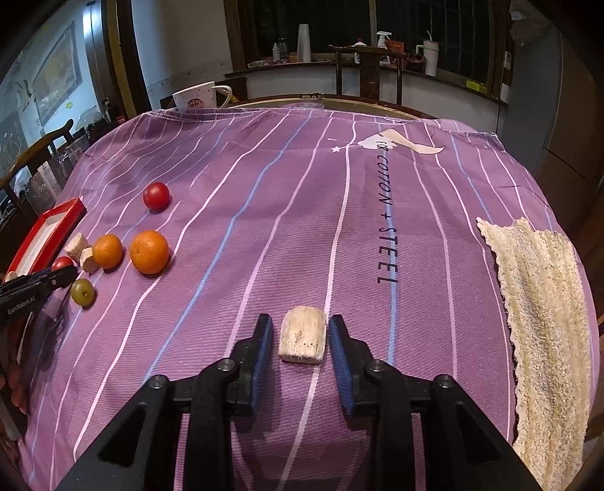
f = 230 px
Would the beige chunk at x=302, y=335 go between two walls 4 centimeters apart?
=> Yes.
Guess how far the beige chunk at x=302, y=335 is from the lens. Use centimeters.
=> 11
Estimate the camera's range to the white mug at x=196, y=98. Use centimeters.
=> 37
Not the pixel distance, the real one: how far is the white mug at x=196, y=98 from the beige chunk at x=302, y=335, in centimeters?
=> 52
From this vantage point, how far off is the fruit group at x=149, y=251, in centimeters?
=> 15
